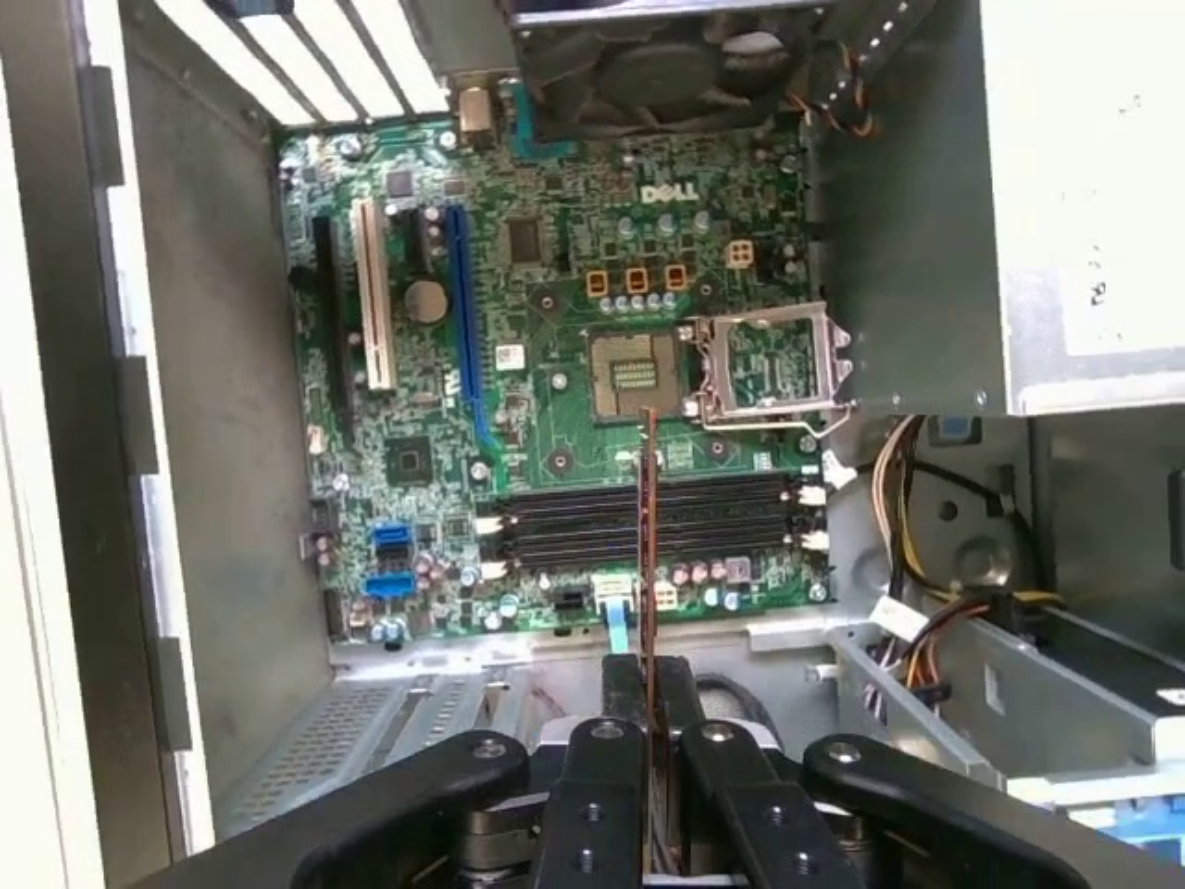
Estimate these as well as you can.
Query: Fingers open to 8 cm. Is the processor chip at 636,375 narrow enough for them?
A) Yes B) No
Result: A)
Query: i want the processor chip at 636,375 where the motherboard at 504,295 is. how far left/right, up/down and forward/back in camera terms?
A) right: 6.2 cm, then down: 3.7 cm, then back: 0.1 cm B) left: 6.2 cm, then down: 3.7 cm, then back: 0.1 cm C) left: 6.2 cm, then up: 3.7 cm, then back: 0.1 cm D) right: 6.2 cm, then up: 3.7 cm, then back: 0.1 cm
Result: C)
